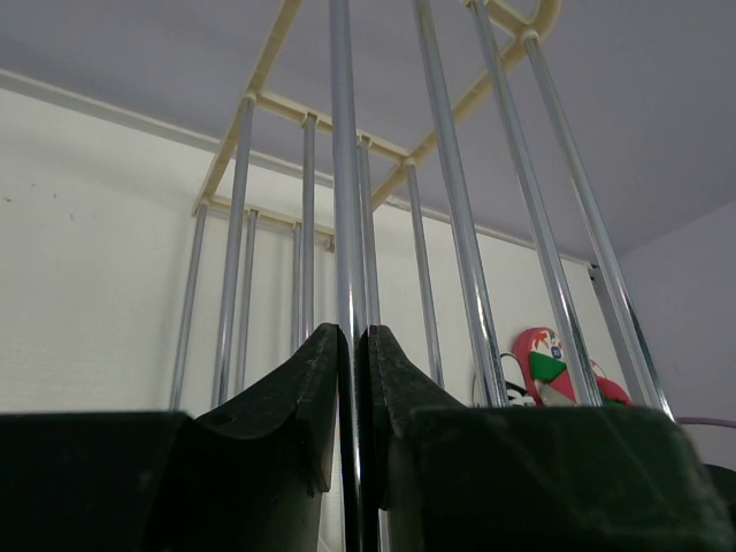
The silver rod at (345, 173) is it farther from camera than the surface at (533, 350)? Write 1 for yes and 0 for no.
0
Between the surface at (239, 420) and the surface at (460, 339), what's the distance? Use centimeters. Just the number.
61.4
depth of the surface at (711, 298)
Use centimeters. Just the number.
79.8
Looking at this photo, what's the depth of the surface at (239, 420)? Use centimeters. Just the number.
7.2
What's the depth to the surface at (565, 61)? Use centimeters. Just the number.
50.7
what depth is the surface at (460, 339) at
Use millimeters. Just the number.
663
